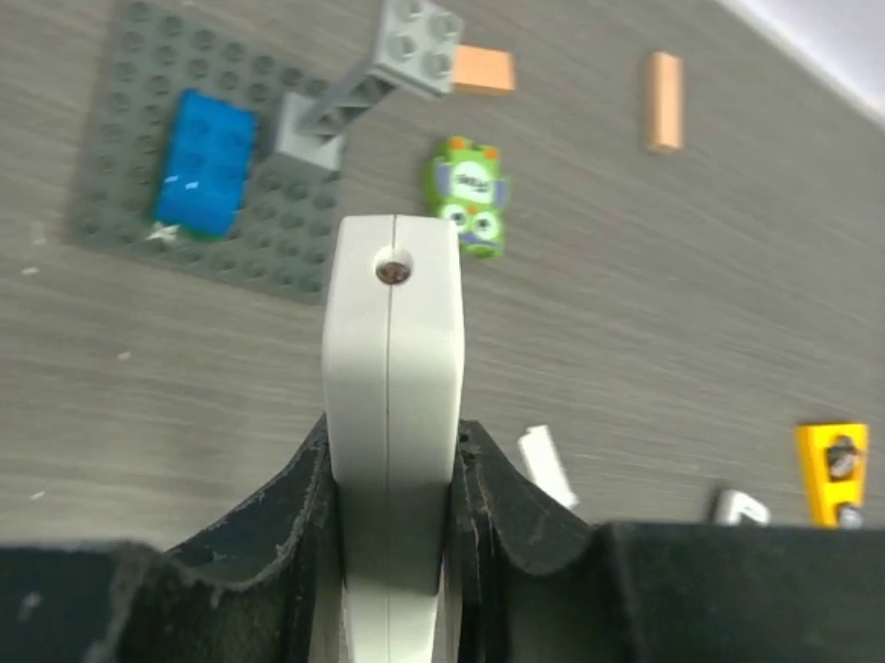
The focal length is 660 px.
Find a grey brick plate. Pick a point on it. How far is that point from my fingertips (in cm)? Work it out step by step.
Where the fingertips would meet: pixel (402, 434), depth: about 14.9 cm
Grey brick plate: pixel (172, 55), depth: about 32.7 cm
Forward = object depth - fingertip depth = 32.7 - 14.9 = 17.8 cm
Right of the fingertips: about -11.9 cm
Down from the fingertips: about -16.8 cm
Total distance = sqrt(forward^2 + right^2 + down^2) = sqrt(17.8^2 + (-11.9)^2 + (-16.8)^2) = 27.2 cm
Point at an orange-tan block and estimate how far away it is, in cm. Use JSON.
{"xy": [481, 66], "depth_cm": 42.3}
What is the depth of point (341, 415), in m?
0.096
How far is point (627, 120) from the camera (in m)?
0.512
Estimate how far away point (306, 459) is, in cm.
11.5
